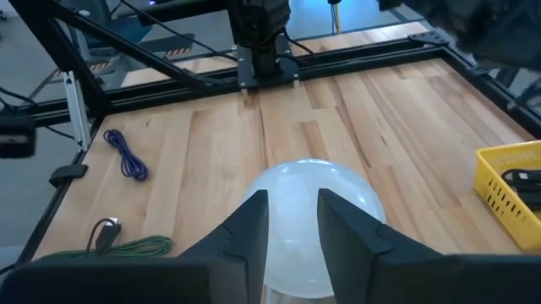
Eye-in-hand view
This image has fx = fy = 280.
[INFO] L/R offset from the jaws to the yellow basket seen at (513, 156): right by 282mm
[INFO] fingers to the yellow basket forward along the gripper's pointing direction: 207mm
